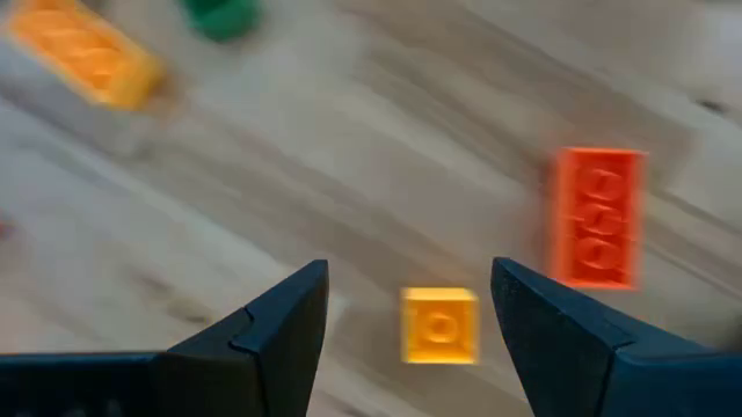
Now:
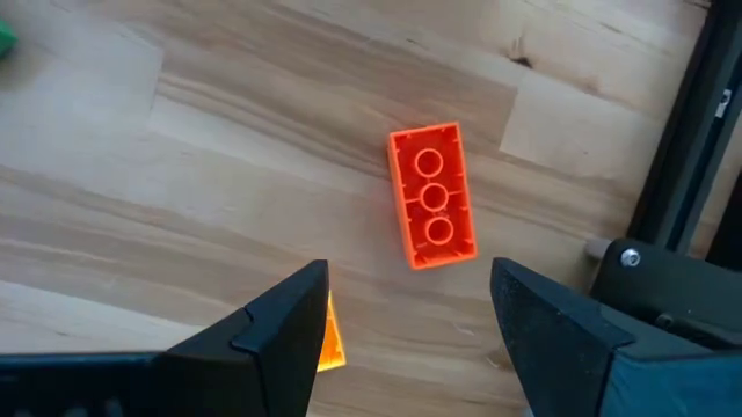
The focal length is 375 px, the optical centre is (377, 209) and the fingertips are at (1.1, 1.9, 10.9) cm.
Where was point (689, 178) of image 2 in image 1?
out of view
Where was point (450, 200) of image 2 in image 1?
[619, 227]
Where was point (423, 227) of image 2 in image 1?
[580, 247]
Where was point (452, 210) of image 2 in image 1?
[617, 237]
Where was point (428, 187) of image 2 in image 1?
[597, 208]
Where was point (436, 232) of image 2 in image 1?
[592, 255]
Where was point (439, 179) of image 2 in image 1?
[611, 203]
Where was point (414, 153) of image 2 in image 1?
[589, 172]
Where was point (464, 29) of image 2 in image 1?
[655, 67]
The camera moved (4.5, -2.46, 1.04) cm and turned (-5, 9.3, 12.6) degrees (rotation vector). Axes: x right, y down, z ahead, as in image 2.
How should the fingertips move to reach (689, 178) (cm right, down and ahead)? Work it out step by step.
Match in image 1: out of view, so can't triangulate
Depth by eye ≈ 19.0 cm
Right of the camera ≈ 16.0 cm
Down from the camera ≈ -1.6 cm
Offset = (right, down, depth) − fingertips = (16.0, -1.6, 19.0) − (1.1, 1.9, 10.9) = (14.9, -3.5, 8.1) cm
If I closed now, would that point be between the fingertips? no
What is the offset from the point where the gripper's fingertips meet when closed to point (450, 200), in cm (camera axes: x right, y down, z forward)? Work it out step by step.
Match in image 1: (619, 227)
Lens distortion: small
Corrected for the turn = (619, 227) rotated by (5, -9.3, -12.6) degrees = (537, 152)
Parallax in x = 537 − 450 = 87 px
Pixels from centre = 537 − 377 = 160 px
Depth = (focal length × move right − pixels from centre × move ahead) ÷ parallax = (375 × 4.5 − 160 × 1.04) ÷ 87 = (1687.5 − 166.4) ÷ 87 = 1521.1 ÷ 87 = 17.5 cm
Right of the camera = (x − centre x) × depth ÷ focal length = (450 − 377) × 17.5 ÷ 375 = 3.4 cm
Down from the camera = (y − centre y) × depth ÷ focal length = (200 − 209) × 17.5 ÷ 375 = -0.4 cm
Offset = (right, down, depth) − fingertips = (3.4, -0.4, 17.5) − (1.1, 1.9, 10.9) = (2.3, -2.3, 6.6) cm
If I closed now, would that point be between the fingertips? no
